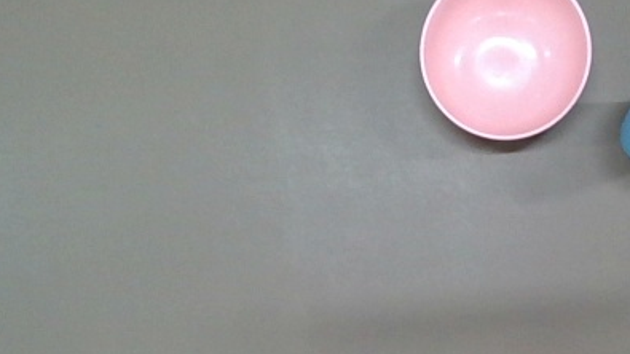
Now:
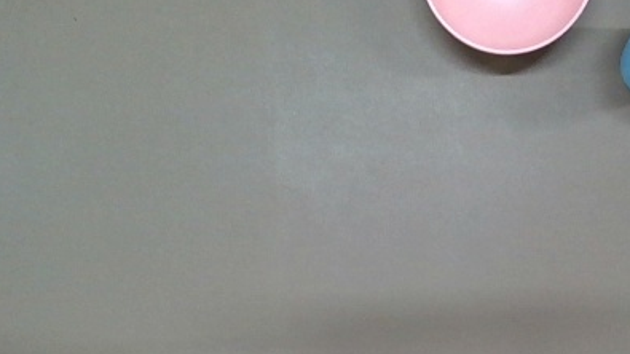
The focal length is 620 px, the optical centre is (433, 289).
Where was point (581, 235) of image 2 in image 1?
[591, 302]
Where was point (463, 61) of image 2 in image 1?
[467, 143]
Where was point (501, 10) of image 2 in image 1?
[501, 93]
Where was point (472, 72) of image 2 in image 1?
[477, 152]
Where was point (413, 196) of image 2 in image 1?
[426, 274]
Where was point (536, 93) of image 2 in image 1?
[540, 168]
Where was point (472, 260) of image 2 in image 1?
[487, 332]
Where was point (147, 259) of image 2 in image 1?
[173, 346]
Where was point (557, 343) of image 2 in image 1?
out of view
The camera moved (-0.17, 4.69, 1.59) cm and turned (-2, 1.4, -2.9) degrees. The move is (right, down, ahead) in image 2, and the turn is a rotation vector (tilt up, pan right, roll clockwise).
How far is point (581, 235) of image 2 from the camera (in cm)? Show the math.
Same point in image 1: (591, 302)
Lens distortion: small
Corrected for the turn = (591, 302) rotated by (2, -1.4, 2.9) degrees = (575, 288)
Shift in y = 288 − 235 = 53 px
Pixels from centre = 288 − 289 = -1 px
Depth = (focal length × move down − pixels from centre × move ahead) ÷ shift = (620 × 4.69 − (-1) × 1.59) ÷ 53 = (2907.8 − (-1.59)) ÷ 53 = 2909.39 ÷ 53 = 54.9 cm
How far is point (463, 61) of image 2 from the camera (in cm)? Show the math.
Same point in image 1: (467, 143)
Lens distortion: small
Corrected for the turn = (467, 143) rotated by (2, -1.4, 2.9) degrees = (460, 122)
Shift in y = 122 − 61 = 61 px
Pixels from centre = 122 − 289 = -167 px
Depth = (focal length × move down − pixels from centre × move ahead) ÷ shift = (620 × 4.69 − (-167) × 1.59) ÷ 61 = (2907.8 − (-265.53)) ÷ 61 = 3173.33 ÷ 61 = 52.0 cm
